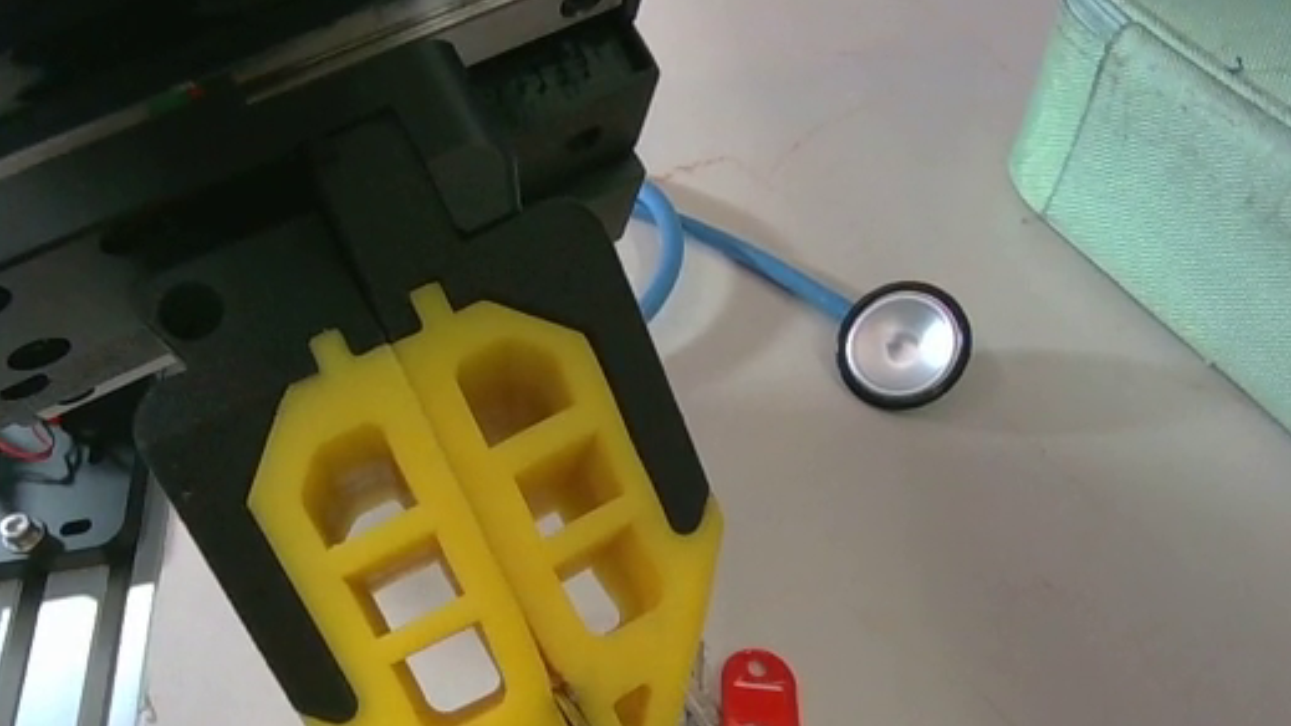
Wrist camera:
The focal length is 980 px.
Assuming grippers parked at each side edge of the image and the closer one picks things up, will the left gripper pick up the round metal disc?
no
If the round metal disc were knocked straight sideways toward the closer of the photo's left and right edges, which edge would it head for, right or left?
right
